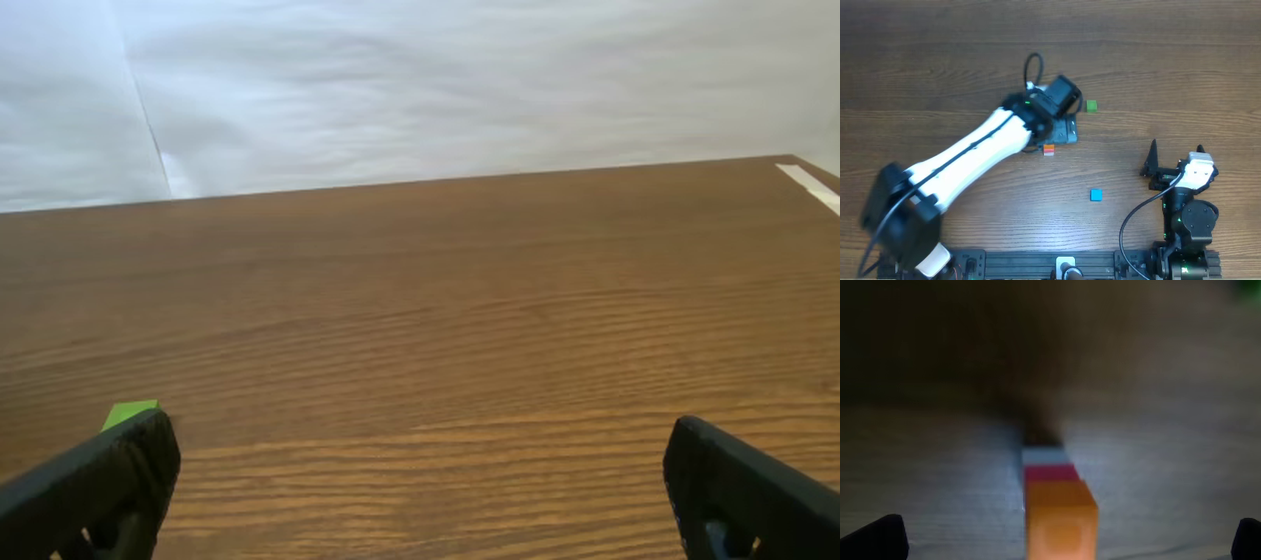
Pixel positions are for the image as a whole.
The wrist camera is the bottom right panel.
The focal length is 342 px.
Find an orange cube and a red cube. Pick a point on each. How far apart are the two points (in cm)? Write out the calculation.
Orange cube: at (1059, 526), depth ≈ 13.0 cm
Red cube: at (1050, 474), depth ≈ 16.6 cm
Offset across the image ≈ 1.5 cm
Depth offset = 16.6 − 13.0 = 3.6 cm
Total distance = √(offset across the image² + depth offset²) = √(1.5² + 3.6²) = 3.9 cm
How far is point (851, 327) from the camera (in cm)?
17.4
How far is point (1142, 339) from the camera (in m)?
0.198
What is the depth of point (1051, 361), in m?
0.193
